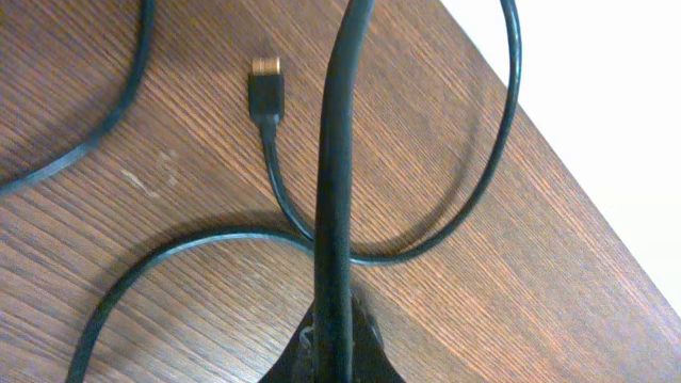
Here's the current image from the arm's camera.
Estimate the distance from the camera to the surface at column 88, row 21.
14.1 cm

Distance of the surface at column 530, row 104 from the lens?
21.8 cm

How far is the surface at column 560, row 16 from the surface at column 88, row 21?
23.6 cm

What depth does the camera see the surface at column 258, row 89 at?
15.9 cm

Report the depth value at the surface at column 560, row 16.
19.5 cm

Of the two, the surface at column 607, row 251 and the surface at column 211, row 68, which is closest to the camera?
the surface at column 211, row 68

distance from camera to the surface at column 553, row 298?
24.3 cm

